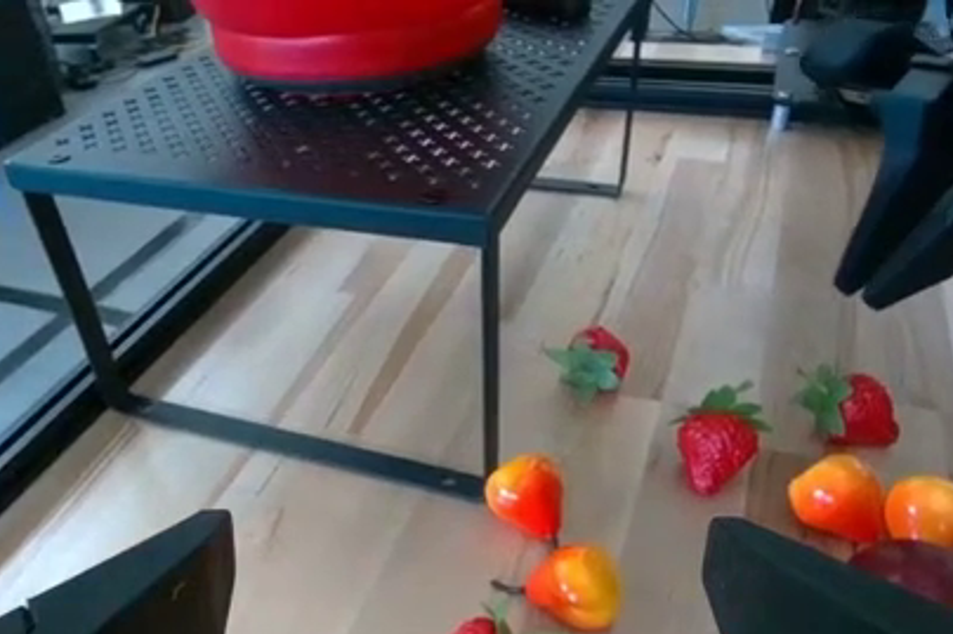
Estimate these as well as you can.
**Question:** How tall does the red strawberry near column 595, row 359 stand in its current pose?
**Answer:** Its top is 2.7 centimetres up.

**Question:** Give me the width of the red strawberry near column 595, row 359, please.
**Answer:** Best guess: 3.5 centimetres.

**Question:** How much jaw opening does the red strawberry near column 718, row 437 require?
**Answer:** 4.0 centimetres

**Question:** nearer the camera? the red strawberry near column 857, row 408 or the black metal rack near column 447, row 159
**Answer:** Pretty sure it's the black metal rack.

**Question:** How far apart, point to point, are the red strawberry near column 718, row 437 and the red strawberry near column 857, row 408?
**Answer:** They're about 6.8 centimetres apart.

